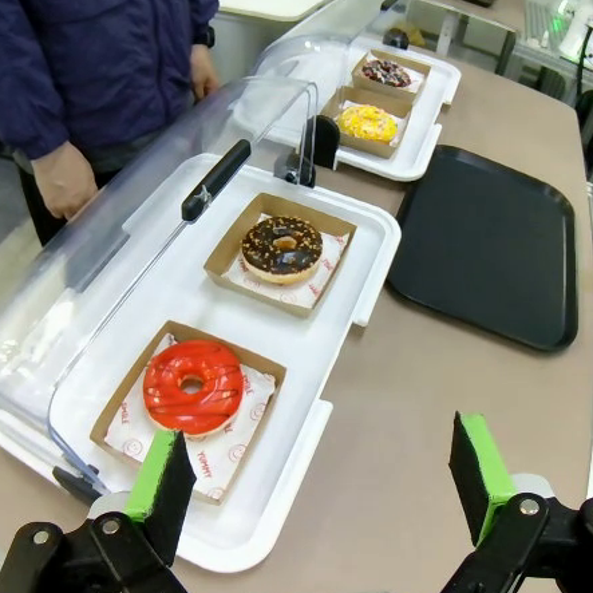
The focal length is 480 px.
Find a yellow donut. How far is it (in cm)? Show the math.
Pixel: (363, 121)
Edges: (338, 116), (396, 128)
Size in pixels = sqrt((396 - 338)**2 + (128 - 116)**2) = 59 px
Physical size ~ 9.3 cm
Distance from the camera = focal length * physical size / size in pixels = 480 * 9.3 / 59 = 75.7 cm
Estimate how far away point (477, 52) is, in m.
2.165
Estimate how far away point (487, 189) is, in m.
0.701
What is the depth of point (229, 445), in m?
0.424
